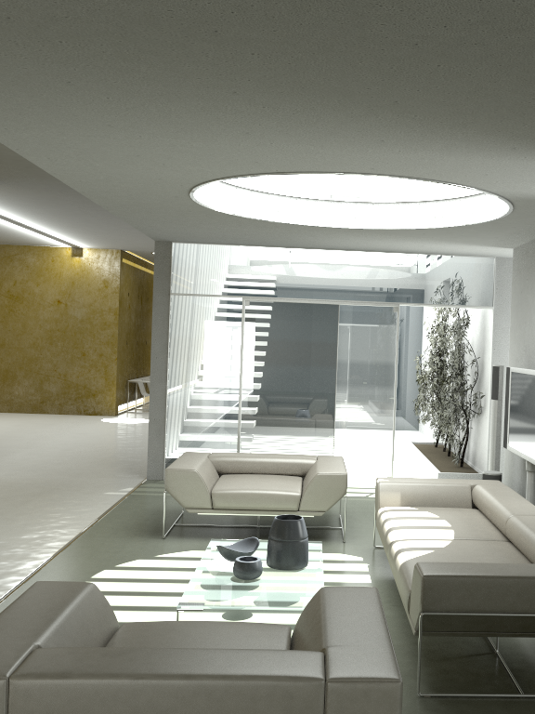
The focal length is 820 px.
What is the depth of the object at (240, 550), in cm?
534.7
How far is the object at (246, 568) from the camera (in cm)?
497.0
